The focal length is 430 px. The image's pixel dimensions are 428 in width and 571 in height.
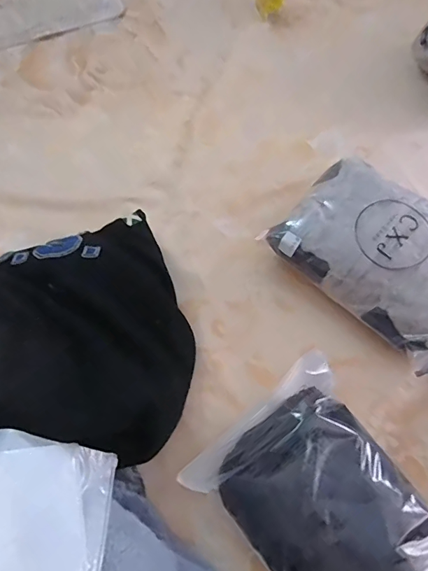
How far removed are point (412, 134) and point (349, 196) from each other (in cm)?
32.6

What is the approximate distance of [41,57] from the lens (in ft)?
3.591

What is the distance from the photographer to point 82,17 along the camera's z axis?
3.700ft

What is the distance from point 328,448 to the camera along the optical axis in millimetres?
585

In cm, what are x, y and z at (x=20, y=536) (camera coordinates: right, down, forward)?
(-21.8, 28.3, 47.3)

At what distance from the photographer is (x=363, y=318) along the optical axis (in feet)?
2.401

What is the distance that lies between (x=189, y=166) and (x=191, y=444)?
57.8 centimetres

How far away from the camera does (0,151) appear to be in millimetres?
980

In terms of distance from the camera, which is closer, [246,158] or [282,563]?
[282,563]

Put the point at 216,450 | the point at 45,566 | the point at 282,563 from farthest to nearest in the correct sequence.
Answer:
the point at 216,450
the point at 282,563
the point at 45,566

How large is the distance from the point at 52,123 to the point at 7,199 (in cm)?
22.6

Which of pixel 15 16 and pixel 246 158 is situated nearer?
pixel 246 158

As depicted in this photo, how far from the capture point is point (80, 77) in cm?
106.9

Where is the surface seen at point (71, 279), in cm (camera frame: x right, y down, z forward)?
(-23.7, -0.9, 72.7)

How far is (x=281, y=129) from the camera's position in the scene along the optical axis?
995 mm

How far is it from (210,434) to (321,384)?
7.98 inches

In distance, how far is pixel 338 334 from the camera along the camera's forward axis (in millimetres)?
780

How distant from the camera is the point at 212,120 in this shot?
39.49 inches

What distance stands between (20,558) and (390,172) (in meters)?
0.924

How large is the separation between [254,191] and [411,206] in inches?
12.55

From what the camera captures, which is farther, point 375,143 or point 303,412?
point 375,143

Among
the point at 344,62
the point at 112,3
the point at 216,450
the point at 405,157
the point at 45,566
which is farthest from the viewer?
the point at 112,3

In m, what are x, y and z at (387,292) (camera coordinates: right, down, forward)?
(0.283, 0.012, 0.701)
